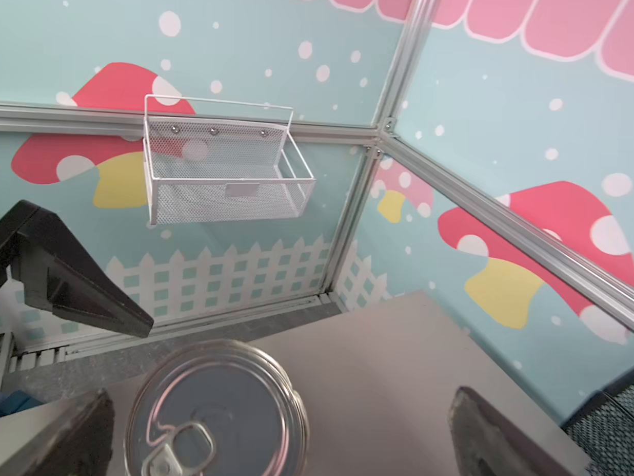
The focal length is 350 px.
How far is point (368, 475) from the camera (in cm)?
26.2
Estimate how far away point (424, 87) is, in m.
0.676
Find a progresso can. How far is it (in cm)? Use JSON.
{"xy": [218, 426], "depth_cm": 16.3}
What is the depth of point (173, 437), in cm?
15.5
